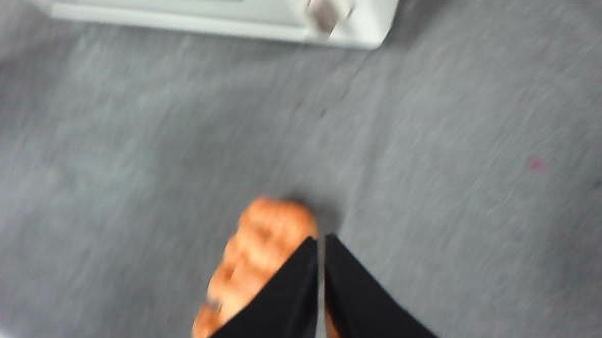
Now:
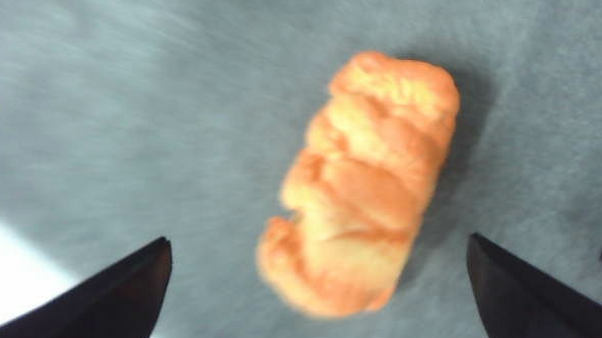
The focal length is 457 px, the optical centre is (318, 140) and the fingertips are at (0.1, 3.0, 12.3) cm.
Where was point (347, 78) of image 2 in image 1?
[249, 213]
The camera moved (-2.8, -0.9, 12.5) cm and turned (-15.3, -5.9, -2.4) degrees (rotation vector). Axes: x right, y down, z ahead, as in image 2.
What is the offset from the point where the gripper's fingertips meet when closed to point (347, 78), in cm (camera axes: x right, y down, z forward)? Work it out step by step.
In image 1: (249, 213)
Lens distortion: small
Corrected for the turn = (249, 213) rotated by (15.3, 5.9, 2.4) degrees = (297, 88)
Parallax in x = 297 − 347 = -50 px
Pixels from centre = 297 − 318 = -21 px
Depth = (focal length × move right − pixels from centre × move ahead) / parallax = (457 × (-2.8) − (-21) × 12.5) / (-50) = (-1279.6 − (-262.5)) / (-50) = -1017.1 / (-50) = 20.3 cm
Right of the camera = (x − centre x) × depth / focal length = (347 − 318) × 20.3 / 457 = 1.3 cm
Down from the camera = (y − centre y) × depth / focal length = (78 − 140) × 20.3 / 457 = -2.8 cm
Offset = (right, down, depth) − fingertips = (1.3, -2.8, 20.3) − (0.1, 3.0, 12.3) = (1.2, -5.8, 8.0) cm
Between the fingers? no
